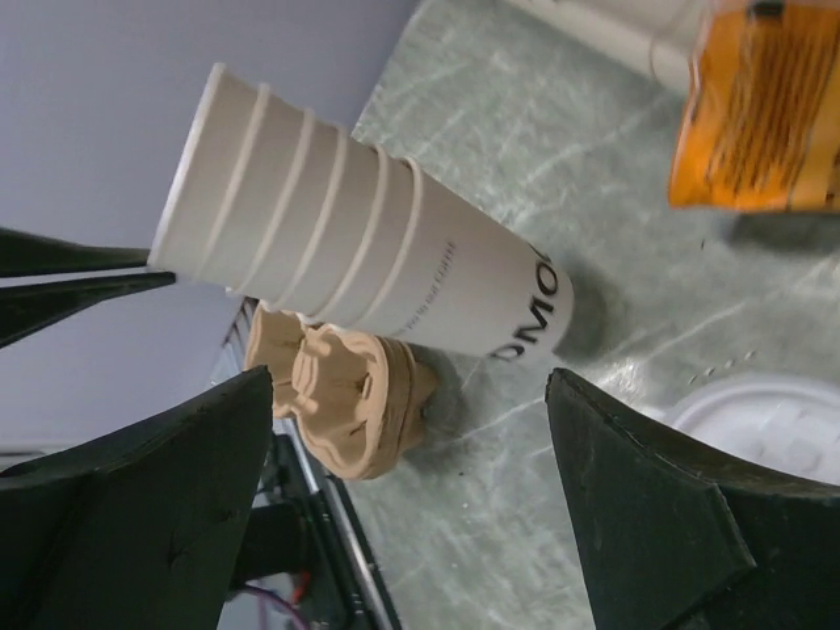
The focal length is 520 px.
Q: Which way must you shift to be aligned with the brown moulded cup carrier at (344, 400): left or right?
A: I'd say left.
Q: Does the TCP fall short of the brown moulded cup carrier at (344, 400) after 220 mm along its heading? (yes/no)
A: No.
